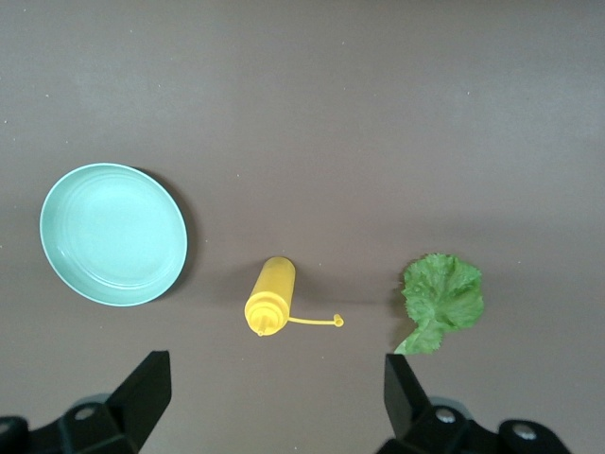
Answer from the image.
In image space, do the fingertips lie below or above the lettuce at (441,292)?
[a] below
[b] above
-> [a] below
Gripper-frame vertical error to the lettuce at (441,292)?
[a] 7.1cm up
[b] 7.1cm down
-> [b] 7.1cm down
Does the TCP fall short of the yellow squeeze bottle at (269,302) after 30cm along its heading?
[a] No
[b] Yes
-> [a] No
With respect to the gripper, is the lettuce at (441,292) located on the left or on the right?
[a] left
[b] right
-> [b] right
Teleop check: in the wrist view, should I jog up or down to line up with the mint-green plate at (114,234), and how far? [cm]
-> 1.2cm up
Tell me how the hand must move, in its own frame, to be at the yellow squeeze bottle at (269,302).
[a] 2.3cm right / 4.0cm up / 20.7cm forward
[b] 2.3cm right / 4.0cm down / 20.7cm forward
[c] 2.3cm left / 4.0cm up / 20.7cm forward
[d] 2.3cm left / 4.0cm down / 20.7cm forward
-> [d] 2.3cm left / 4.0cm down / 20.7cm forward
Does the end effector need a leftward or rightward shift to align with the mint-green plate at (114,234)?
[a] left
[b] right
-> [a] left
